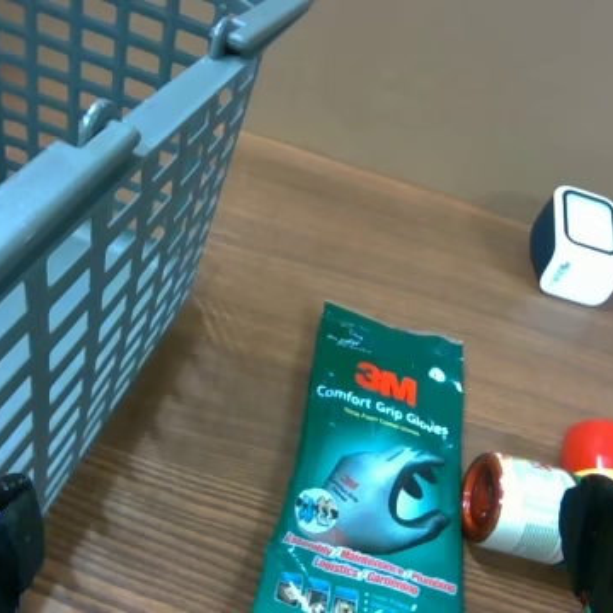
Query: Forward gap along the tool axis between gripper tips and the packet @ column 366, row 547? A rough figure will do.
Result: 182 millimetres
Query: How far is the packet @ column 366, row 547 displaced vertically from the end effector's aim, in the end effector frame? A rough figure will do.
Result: 225 millimetres down
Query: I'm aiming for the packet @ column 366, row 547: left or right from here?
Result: right
